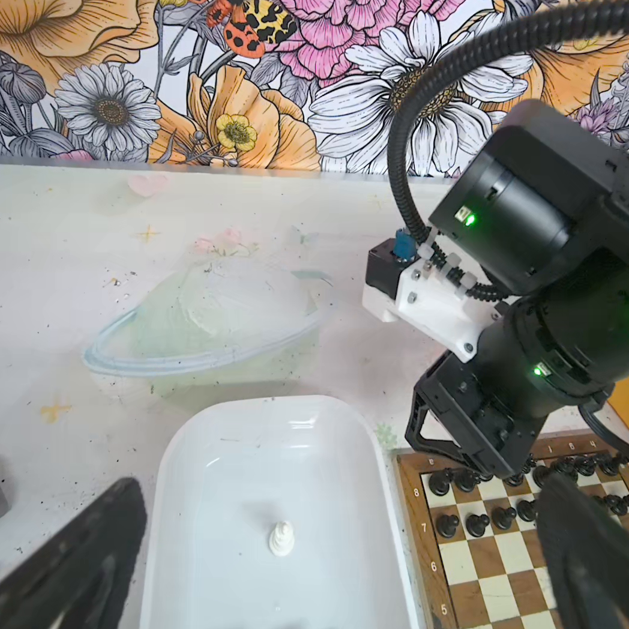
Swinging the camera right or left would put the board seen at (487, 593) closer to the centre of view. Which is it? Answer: right
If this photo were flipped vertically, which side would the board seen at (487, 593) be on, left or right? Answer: right
